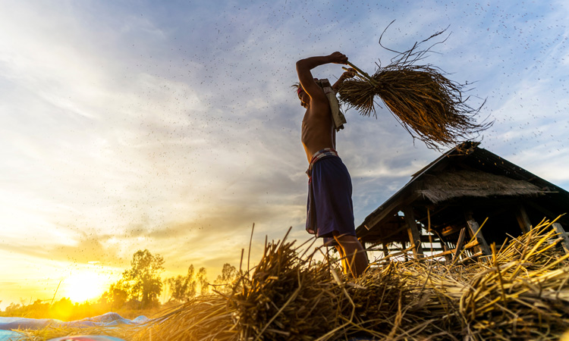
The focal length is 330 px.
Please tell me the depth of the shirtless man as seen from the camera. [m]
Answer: 2.11 m
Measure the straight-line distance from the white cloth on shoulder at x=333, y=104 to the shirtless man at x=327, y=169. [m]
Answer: 0.61 m
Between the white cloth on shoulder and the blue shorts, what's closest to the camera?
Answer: The blue shorts
